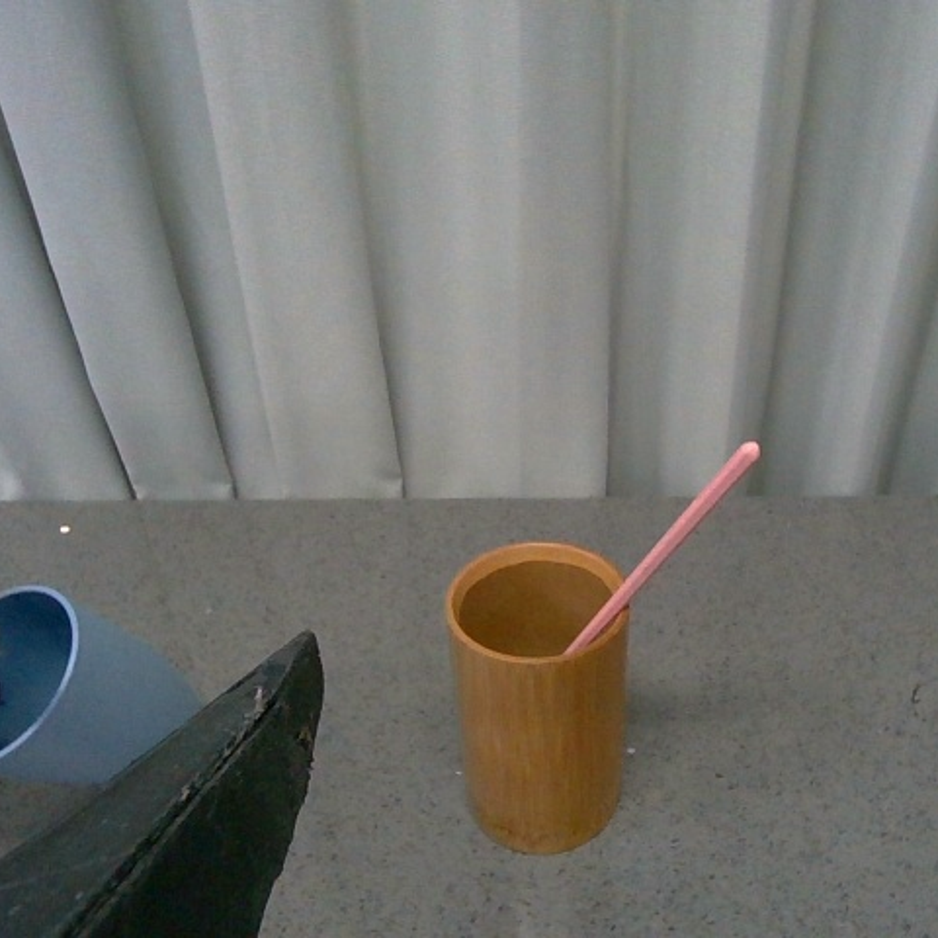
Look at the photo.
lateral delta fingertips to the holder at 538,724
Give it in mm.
left: 17
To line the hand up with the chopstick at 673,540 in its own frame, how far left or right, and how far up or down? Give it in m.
right: 0.036, down: 0.106
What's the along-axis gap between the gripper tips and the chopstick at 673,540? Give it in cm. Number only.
17.9
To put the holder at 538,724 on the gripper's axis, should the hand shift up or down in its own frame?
down
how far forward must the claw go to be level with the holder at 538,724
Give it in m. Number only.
0.156
